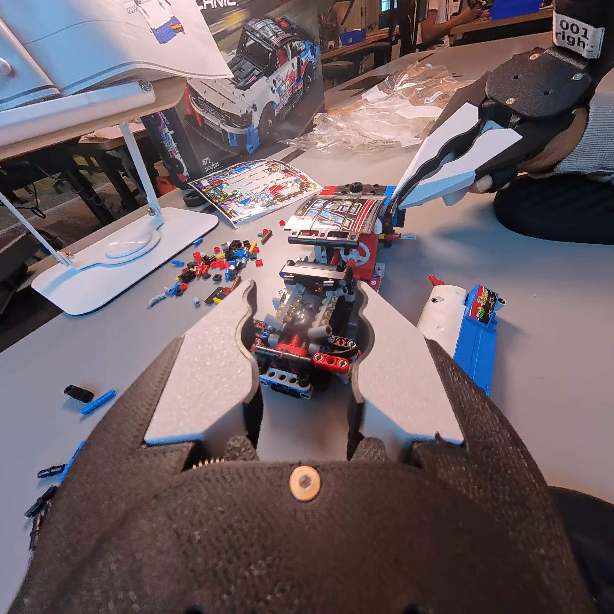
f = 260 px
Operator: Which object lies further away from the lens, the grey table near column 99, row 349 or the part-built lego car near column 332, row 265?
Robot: The grey table
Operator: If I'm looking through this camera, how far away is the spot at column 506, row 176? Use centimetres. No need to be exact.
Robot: 23 cm
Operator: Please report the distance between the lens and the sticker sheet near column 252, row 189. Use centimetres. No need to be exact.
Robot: 42 cm
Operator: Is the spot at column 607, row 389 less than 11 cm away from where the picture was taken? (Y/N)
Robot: N
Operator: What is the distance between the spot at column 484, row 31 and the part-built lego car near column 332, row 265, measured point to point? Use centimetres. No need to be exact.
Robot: 299 cm
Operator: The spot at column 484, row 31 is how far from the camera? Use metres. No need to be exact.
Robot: 1.94 m
